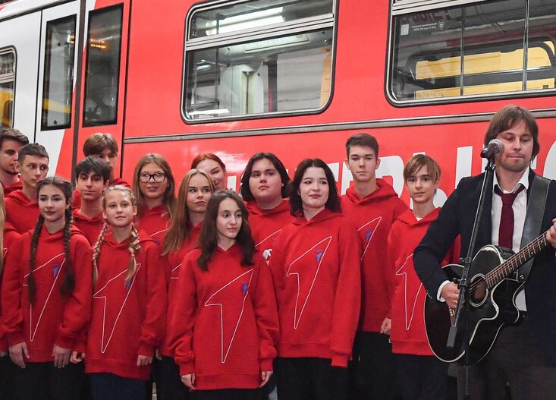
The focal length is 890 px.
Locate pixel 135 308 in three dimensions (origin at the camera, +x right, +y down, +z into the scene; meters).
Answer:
(-0.76, 0.58, 4.74)

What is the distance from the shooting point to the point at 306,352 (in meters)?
4.45

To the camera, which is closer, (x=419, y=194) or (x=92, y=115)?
(x=419, y=194)

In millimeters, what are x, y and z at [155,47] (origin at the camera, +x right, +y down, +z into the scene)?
(-919, -1146, 6796)

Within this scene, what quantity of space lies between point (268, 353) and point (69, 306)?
43.7 inches

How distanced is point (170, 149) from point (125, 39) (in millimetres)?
1081

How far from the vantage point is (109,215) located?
4725 millimetres

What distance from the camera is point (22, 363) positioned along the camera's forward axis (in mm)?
4642

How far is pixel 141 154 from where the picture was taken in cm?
688

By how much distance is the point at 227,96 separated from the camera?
6.18 m

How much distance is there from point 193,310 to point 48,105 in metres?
4.03

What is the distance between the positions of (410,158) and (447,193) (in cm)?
29

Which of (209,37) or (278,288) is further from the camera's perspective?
(209,37)

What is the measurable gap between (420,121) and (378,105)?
12.7 inches

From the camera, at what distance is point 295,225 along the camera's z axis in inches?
183

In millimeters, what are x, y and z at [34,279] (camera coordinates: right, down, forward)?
(-1286, 422, 4716)

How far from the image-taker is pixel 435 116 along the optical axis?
16.2 feet

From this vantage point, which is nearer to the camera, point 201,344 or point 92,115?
point 201,344

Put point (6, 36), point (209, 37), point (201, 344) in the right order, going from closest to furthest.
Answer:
point (201, 344)
point (209, 37)
point (6, 36)

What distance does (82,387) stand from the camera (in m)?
5.08

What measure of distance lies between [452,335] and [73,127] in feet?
16.5

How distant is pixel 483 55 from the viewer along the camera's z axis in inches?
188

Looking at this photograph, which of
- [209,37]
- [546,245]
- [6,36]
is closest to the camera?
[546,245]
